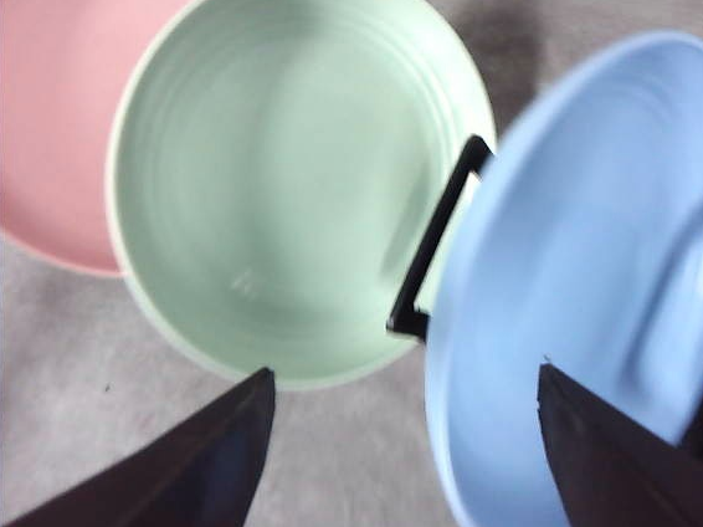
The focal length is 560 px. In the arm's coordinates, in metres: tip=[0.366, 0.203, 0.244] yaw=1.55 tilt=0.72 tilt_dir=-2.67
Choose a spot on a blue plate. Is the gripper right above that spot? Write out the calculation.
Blue plate: pixel (599, 261)
Spot straight below the gripper: (500, 390)
Error right in the picture ≈ 0.036 m
Error up in the picture ≈ 0.055 m
Picture right, in the arm's axes = (cos(yaw), sin(yaw)) = (cos(1.55), sin(1.55)) = (0.021, 1.000)
Picture up, in the arm's axes = (-sin(yaw), cos(yaw)) = (-1.000, 0.021)
Move = error right × picture right + error up × picture up = 0.036 × (0.021, 1.000) + 0.055 × (-1.000, 0.021) = (-0.054, 0.037) m
New position = tip + move = (0.366, 0.203) + (-0.054, 0.037) = (0.312, 0.240) m
Length of the move = √((-0.054)² + 0.037²) = 0.065 m
Lined up (within 0.02 m)? 0.065 ≥ 0.02, so no
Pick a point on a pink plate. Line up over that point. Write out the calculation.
Pink plate: pixel (80, 15)
Spot straight below the gripper: (500, 390)
Error right in the picture ≈ -0.229 m
Error up in the picture ≈ 0.203 m
Picture right, in the arm's axes = (cos(yaw), sin(yaw)) = (cos(1.55), sin(1.55)) = (0.021, 1.000)
Picture up, in the arm's axes = (-sin(yaw), cos(yaw)) = (-1.000, 0.021)
Move = error right × picture right + error up × picture up = -0.229 × (0.021, 1.000) + 0.203 × (-1.000, 0.021) = (-0.208, -0.225) m
New position = tip + move = (0.366, 0.203) + (-0.208, -0.225) = (0.158, -0.022) m
Length of the move = √((-0.208)² + (-0.225)²) = 0.306 m
Lined up before moving (within 0.02 m)? 0.306 ≥ 0.02, so no
